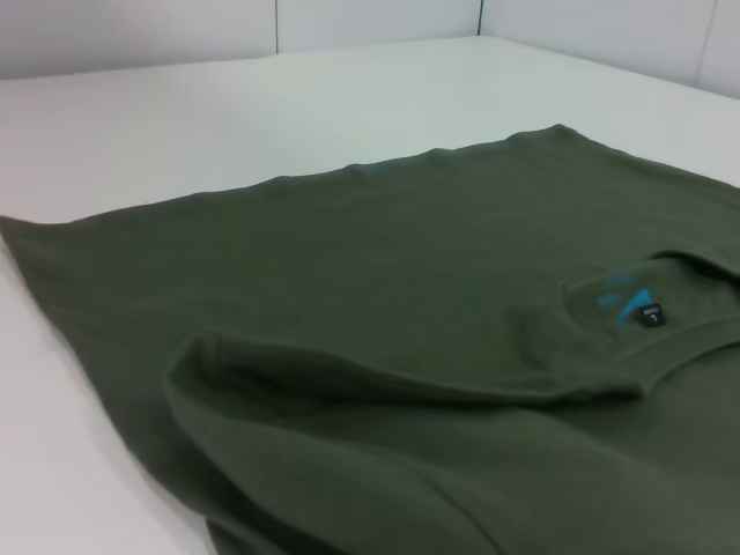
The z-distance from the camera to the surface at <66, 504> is 26 cm.
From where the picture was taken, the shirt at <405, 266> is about 44 cm away.
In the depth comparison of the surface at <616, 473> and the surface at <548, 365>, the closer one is the surface at <616, 473>.
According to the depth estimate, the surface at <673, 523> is 26 cm from the camera.
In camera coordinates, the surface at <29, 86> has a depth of 77 cm.
